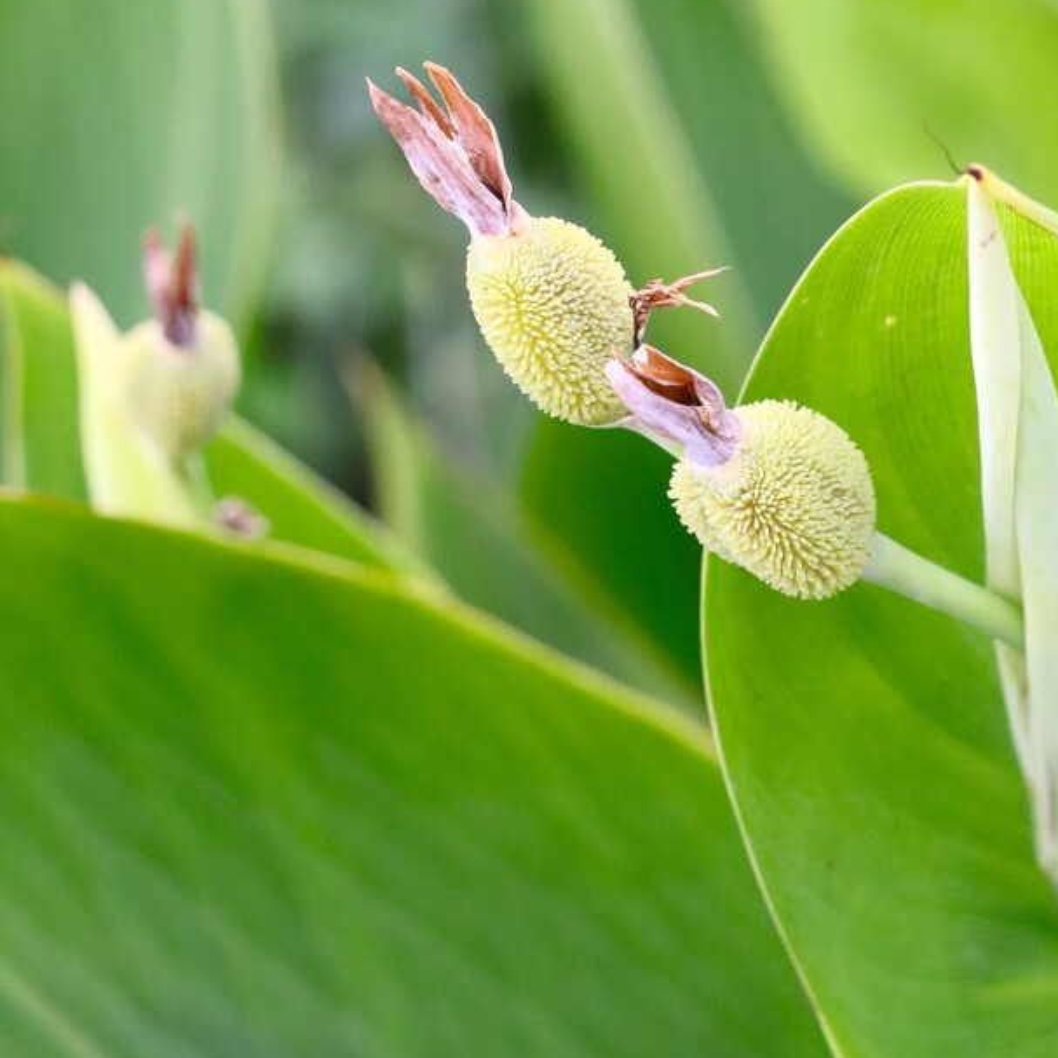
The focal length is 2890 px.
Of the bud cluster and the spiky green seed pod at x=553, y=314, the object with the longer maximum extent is the bud cluster.
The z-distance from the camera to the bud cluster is 31.4 centimeters.
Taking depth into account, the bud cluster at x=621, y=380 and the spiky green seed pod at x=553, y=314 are 1.0 centimeters apart.
